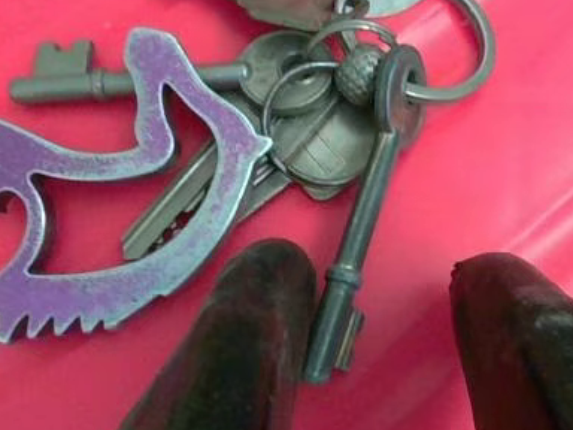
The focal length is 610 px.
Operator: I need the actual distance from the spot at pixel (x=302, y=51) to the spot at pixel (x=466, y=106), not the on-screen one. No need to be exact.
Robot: About 34 mm.
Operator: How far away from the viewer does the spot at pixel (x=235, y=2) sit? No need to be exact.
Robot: I'd say 129 mm.
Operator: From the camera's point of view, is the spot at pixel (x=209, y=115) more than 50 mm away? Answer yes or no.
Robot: yes
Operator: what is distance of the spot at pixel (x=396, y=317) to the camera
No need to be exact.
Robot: Looks like 108 mm.
